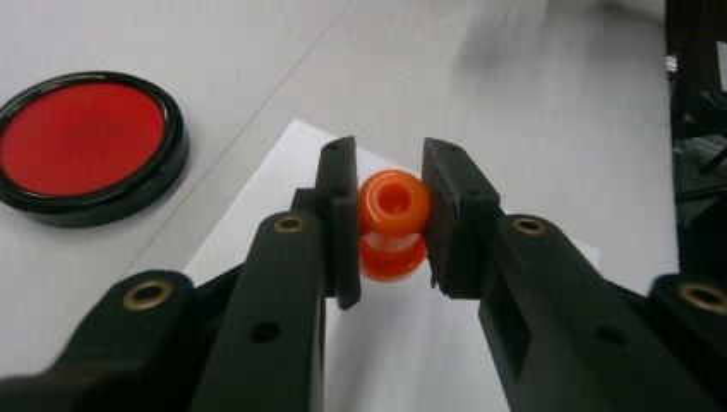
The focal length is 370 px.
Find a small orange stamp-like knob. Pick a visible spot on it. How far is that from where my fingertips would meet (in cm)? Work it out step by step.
Where the fingertips would meet: pixel (380, 190), depth ≈ 10.8 cm
Small orange stamp-like knob: pixel (395, 203), depth ≈ 10.2 cm
Ahead = object depth − fingertip depth = 10.2 − 10.8 = -0.6 cm
Right of the fingertips ≈ 0.4 cm
Down from the fingertips ≈ 0.4 cm
Distance = √(ahead² + right² + down²) = √((-0.6)² + 0.4² + 0.4²) = 0.8 cm
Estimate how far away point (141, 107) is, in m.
0.151
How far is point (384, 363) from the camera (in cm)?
12.6
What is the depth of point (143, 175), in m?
0.135
